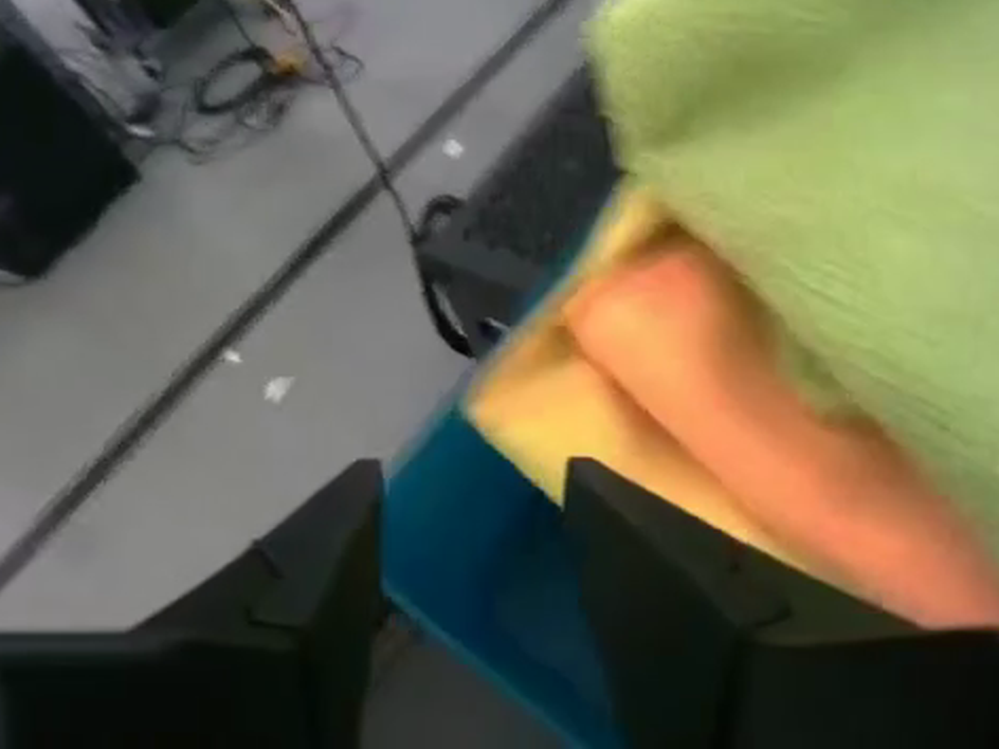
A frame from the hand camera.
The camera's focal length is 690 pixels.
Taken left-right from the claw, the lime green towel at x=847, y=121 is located 7.4cm to the right.
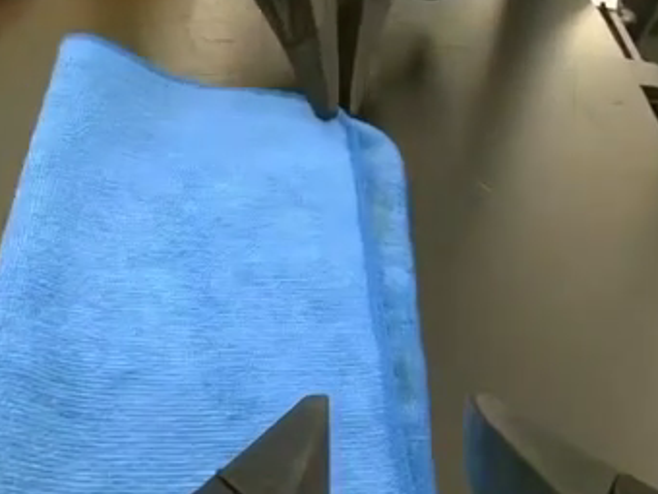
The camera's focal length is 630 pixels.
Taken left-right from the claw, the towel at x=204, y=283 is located 5.9cm to the left.
